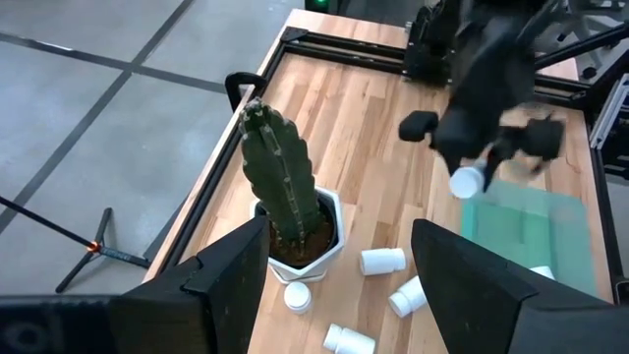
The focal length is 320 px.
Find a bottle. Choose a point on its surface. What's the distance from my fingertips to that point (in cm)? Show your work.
Where the fingertips would meet: pixel (346, 235), depth ≈ 11.0 cm
Bottle: pixel (467, 180), depth ≈ 41.5 cm
Ahead = object depth − fingertip depth = 41.5 − 11.0 = 30.5 cm
Right of the fingertips ≈ 18.7 cm
Down from the fingertips ≈ -1.8 cm
Distance = √(ahead² + right² + down²) = √(30.5² + 18.7² + (-1.8)²) = 35.8 cm
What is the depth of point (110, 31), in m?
2.211
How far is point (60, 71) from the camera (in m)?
2.021
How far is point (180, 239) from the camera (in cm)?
56.8
